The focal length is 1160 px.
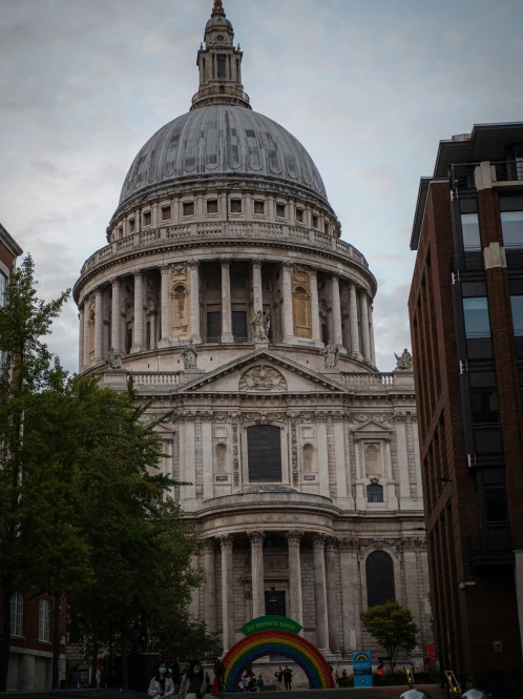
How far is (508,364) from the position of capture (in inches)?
1659

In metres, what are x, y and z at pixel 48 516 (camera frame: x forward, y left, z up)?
(33.71, 6.16, -4.83)

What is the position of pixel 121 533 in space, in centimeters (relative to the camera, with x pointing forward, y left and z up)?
(4232, 510, -668)

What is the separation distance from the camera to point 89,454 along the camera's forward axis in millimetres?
39786

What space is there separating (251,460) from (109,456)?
3678cm

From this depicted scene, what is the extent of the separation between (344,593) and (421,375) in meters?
27.0

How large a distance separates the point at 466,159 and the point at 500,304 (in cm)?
668

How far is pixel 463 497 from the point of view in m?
41.5

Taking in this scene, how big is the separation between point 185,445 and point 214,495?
13.0 ft

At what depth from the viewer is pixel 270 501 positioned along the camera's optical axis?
238ft

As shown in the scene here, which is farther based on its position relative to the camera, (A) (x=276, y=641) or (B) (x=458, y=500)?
(A) (x=276, y=641)

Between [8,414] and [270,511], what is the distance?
39958mm

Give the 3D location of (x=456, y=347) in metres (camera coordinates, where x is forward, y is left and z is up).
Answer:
(43.63, -7.31, 0.08)

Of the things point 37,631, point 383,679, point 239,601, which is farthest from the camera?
point 239,601

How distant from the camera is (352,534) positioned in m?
78.3

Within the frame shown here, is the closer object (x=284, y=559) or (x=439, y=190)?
(x=439, y=190)

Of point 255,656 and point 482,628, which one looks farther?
point 255,656

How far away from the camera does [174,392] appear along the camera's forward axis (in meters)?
80.0

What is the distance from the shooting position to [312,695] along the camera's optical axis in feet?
145

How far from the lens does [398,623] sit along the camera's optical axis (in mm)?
69250

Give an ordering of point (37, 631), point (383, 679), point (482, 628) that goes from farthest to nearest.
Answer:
point (383, 679) → point (37, 631) → point (482, 628)

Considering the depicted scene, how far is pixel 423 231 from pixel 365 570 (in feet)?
113

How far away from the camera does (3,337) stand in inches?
1408
